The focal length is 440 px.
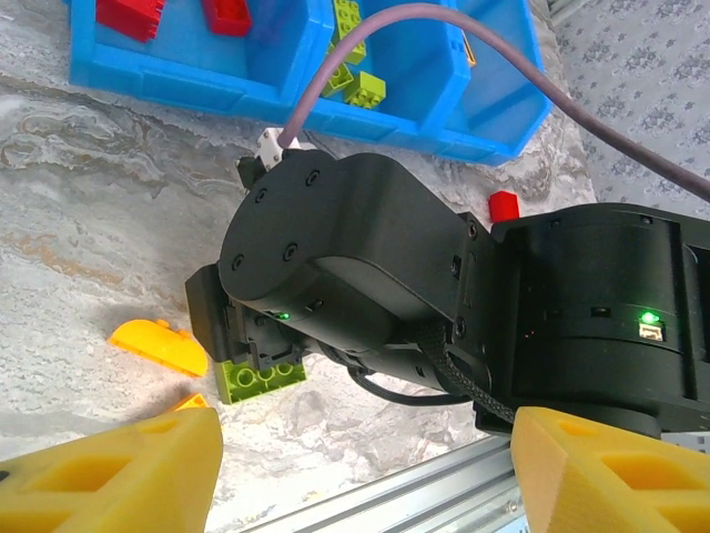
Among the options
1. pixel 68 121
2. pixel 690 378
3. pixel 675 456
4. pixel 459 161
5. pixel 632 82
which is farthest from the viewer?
pixel 632 82

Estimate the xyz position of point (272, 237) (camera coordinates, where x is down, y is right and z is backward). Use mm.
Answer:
(-10, -29, -142)

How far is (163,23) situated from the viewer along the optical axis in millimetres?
360

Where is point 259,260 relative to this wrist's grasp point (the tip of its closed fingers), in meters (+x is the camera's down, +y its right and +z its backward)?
(-0.037, -0.034, -0.048)

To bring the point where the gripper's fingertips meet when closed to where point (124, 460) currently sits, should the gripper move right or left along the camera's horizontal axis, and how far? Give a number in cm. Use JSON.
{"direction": "left", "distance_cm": 3.9}

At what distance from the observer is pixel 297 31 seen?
319 millimetres

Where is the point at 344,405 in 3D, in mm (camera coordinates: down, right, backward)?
(122, -14, -384)

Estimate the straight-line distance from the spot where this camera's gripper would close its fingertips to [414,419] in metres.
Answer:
0.355

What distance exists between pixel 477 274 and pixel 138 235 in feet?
0.857

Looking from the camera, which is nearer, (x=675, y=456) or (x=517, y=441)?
(x=675, y=456)

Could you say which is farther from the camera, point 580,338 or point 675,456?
point 580,338

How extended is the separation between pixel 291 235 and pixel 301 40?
23.9 centimetres

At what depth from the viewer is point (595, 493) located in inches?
2.40

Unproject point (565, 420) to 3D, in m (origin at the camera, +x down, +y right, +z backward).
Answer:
(0.029, 0.038, -0.081)

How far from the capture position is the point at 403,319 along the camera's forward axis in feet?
0.499

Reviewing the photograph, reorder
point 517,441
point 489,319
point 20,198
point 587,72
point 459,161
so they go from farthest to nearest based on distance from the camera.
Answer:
point 587,72 > point 459,161 > point 20,198 > point 489,319 > point 517,441

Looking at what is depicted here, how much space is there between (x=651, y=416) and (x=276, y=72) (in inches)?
13.03

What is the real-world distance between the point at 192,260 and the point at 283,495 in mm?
196

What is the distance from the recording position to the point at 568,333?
14.1 centimetres

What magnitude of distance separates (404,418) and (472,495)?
12.1cm

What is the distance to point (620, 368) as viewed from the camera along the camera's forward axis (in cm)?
13.0

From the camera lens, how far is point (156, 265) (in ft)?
1.049

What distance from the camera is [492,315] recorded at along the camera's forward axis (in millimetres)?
162

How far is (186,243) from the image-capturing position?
0.336m

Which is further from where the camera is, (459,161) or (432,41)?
(459,161)

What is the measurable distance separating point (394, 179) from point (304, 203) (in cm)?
3.0

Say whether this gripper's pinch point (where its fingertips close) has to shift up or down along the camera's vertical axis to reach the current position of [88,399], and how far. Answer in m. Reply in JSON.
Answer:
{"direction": "down", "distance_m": 0.050}
